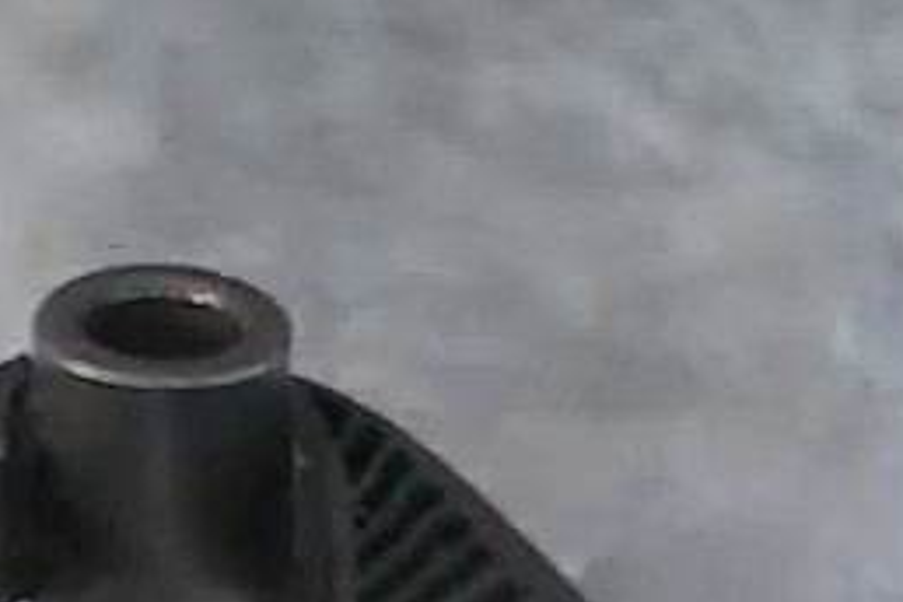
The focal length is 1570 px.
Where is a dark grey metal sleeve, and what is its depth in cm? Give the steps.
Pixel: (162, 365)
Endpoints: (57, 526), (271, 526)
Apparent size = 271 − 57 = 214 px
Physical size ≈ 1.5 cm
Distance from the camera = focal length × physical size ÷ apparent size = 1570 × 1.5 ÷ 214 = 11.0 cm
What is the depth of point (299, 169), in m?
0.153
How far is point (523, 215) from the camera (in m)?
0.155
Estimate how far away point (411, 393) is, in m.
0.157
